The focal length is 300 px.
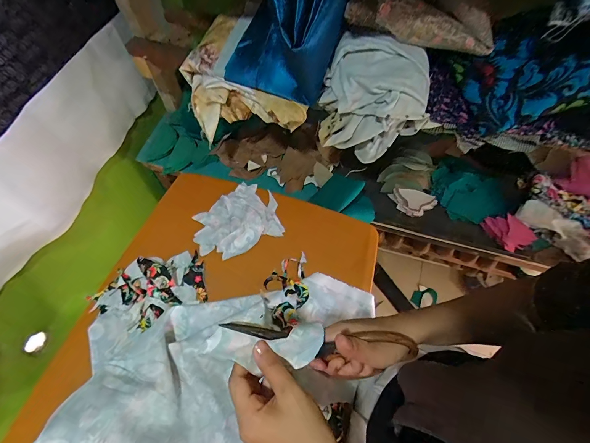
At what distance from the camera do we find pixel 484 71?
0.505m

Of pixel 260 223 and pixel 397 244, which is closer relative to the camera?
pixel 260 223

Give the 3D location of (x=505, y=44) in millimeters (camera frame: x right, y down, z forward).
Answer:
(356, -298, 501)

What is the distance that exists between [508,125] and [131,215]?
982mm

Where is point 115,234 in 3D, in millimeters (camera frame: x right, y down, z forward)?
(-550, 40, 907)

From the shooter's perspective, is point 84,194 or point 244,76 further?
point 84,194

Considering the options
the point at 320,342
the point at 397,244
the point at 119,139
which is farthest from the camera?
the point at 397,244

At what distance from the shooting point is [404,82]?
0.487 meters

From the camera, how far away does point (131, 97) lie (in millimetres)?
800

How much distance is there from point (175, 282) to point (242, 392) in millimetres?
342

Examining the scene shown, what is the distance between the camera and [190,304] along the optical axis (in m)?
0.532

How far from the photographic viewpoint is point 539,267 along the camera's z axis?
2.371 ft

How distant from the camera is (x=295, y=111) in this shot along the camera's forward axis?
54.7cm

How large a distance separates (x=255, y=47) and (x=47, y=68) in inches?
16.00

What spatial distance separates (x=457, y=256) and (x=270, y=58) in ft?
2.548

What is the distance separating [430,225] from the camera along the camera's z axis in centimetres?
77.1

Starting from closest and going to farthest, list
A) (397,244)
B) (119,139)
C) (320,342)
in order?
(320,342)
(119,139)
(397,244)

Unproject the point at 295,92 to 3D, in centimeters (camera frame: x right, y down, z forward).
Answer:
(0.0, -23.3, 53.4)

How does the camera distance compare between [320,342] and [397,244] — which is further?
[397,244]

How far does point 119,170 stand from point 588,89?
1.045 metres

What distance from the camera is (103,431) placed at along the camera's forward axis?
371 mm

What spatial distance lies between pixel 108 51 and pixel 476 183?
0.958 metres

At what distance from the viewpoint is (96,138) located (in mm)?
714
